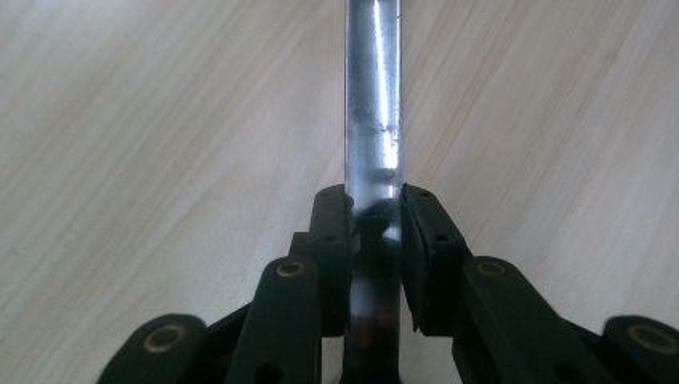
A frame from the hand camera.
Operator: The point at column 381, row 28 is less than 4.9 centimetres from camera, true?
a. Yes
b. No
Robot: b. No
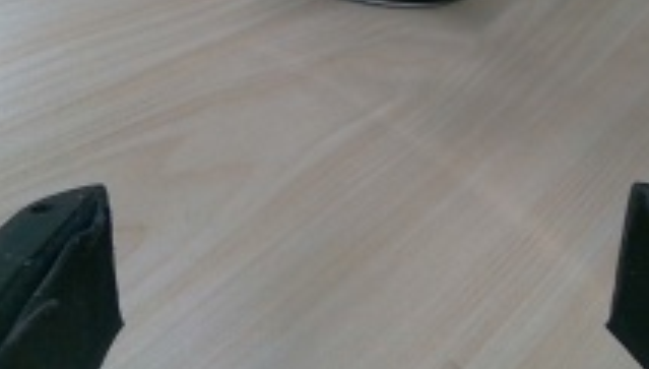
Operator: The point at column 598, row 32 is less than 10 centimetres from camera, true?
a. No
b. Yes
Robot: a. No
